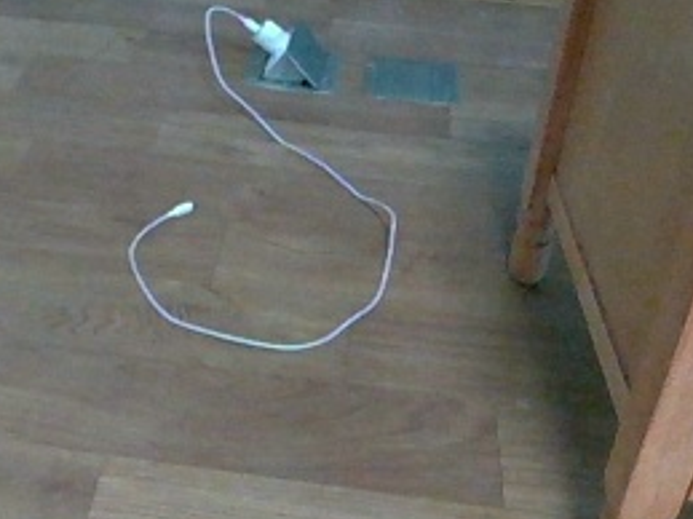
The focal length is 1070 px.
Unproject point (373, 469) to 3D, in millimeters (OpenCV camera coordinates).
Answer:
(19, 163, 846)

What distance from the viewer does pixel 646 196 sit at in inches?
27.69

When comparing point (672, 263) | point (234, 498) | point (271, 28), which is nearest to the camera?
point (672, 263)

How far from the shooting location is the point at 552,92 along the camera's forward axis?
3.063 ft

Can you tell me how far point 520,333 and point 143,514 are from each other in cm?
39.8

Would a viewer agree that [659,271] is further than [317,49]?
No

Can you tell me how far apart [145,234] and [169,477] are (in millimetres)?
327

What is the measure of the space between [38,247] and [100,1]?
2.040 feet

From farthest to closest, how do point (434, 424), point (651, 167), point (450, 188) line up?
point (450, 188)
point (434, 424)
point (651, 167)

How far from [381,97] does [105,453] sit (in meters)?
0.69

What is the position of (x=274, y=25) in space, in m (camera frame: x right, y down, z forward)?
(-0.098, -0.317, 1.431)

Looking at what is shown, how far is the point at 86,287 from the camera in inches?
39.15

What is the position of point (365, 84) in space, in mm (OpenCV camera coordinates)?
(23, -230, 1399)

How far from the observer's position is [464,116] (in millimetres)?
1345

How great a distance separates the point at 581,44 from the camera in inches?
35.04

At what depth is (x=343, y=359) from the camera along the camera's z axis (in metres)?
0.95

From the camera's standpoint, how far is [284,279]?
3.389ft

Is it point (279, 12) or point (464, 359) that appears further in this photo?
point (279, 12)

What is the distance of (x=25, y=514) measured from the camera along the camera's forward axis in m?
0.77

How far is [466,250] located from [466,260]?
2.1cm

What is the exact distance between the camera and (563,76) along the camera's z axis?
91.9 cm

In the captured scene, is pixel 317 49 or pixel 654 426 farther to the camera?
pixel 317 49

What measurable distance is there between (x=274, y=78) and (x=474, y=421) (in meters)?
0.64
